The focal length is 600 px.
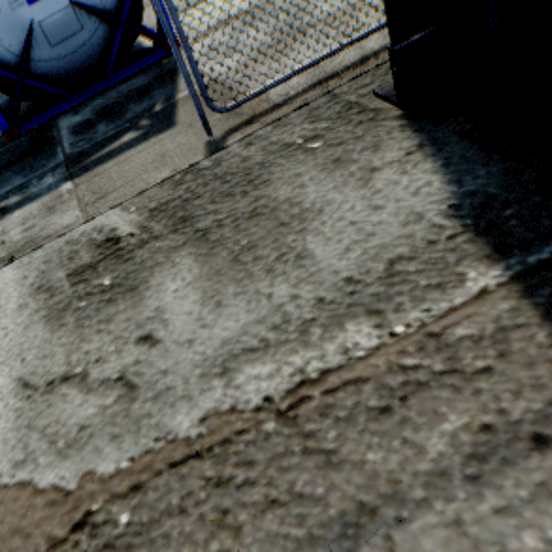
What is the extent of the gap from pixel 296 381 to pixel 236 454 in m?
0.43

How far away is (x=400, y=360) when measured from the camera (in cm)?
252

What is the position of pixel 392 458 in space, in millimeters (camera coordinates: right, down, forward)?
(418, 667, 2149)

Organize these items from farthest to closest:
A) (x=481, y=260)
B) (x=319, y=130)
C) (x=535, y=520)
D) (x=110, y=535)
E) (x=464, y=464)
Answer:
1. (x=319, y=130)
2. (x=481, y=260)
3. (x=110, y=535)
4. (x=464, y=464)
5. (x=535, y=520)

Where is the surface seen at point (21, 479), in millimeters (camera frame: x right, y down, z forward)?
(-1201, 962, 2630)

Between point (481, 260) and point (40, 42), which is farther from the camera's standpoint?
point (40, 42)

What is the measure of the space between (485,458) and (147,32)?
8.74 meters

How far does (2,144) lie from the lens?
9077 millimetres

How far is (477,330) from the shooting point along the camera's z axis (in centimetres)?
252

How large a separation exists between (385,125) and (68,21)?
6410 mm

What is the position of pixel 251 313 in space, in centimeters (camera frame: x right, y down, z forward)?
(-13, 21, 308)

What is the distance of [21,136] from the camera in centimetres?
902

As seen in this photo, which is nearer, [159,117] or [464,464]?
[464,464]

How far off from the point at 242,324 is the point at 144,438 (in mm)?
766

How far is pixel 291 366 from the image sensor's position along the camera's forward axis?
8.81 ft

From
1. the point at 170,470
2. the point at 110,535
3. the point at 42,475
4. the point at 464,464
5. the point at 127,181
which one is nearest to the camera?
the point at 464,464

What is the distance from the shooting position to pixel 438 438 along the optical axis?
217 cm

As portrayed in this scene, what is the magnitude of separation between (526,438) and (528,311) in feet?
2.04

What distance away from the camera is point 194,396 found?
2.72m

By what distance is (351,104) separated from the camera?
4617 millimetres

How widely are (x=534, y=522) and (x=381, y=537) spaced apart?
0.46 meters

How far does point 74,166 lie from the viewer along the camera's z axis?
7.21 meters
